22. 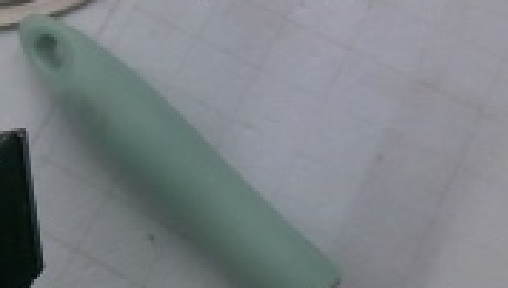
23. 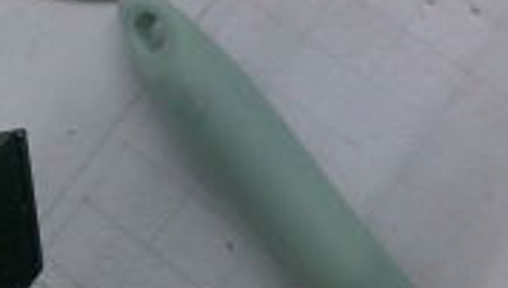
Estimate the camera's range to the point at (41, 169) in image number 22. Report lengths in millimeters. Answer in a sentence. The distance between the lens and the point at (41, 169) in image number 22 is 200 millimeters.
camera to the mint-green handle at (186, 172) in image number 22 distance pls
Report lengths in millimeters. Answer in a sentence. The estimated depth of the mint-green handle at (186, 172) in image number 22 from the camera is 180 millimeters.
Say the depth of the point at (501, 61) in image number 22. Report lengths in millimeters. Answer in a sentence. Seen from the camera, the point at (501, 61) in image number 22 lies at a depth of 202 millimeters.
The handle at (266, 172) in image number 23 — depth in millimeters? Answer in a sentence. The distance between the camera and the handle at (266, 172) in image number 23 comes out to 165 millimeters.
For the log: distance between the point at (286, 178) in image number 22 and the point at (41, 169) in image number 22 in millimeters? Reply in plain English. Straight-line distance, the point at (286, 178) in image number 22 to the point at (41, 169) in image number 22: 78 millimeters.
